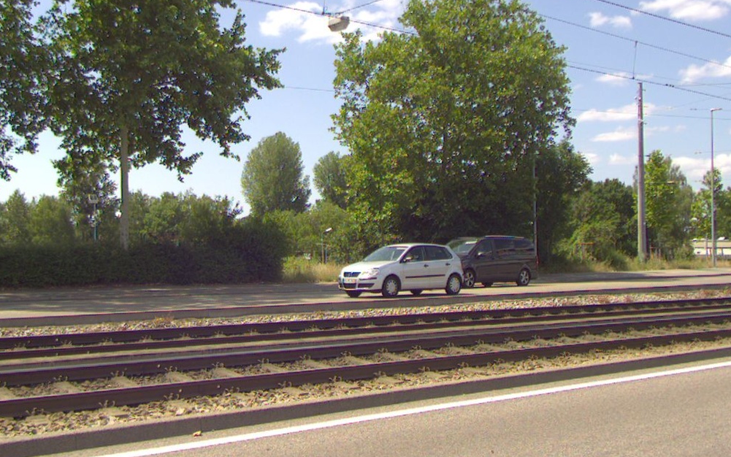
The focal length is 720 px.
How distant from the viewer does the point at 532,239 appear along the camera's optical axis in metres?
42.1

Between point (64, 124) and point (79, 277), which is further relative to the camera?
point (64, 124)

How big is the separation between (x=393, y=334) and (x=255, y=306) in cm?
439

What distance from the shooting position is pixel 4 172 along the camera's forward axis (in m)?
24.2

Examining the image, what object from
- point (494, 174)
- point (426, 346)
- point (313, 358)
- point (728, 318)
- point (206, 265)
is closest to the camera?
point (313, 358)

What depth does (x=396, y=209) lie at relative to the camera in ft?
136

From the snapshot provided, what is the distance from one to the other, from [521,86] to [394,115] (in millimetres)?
9575

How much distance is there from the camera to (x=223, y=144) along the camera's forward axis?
29063 millimetres

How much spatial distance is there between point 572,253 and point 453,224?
992 cm

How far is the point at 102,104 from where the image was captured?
26339mm

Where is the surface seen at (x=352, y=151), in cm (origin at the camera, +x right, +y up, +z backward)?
(-69, 352, -3449)

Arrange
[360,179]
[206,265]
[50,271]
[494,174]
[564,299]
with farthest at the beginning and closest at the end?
[494,174]
[360,179]
[206,265]
[50,271]
[564,299]

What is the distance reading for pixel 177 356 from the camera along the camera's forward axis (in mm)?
8484

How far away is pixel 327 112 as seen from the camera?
39.8 m

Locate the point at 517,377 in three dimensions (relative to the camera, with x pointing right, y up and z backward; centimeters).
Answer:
(157, -151, -796)

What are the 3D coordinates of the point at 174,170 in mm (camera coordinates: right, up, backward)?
(-8280, 2433, -30311)

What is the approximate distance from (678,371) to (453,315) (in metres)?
5.45

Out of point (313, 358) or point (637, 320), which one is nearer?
point (313, 358)

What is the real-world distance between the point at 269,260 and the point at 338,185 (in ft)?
21.6

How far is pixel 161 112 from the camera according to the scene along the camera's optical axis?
29.7m

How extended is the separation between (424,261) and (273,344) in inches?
455

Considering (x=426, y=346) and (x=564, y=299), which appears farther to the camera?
(x=564, y=299)

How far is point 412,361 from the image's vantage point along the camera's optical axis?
29.3 feet
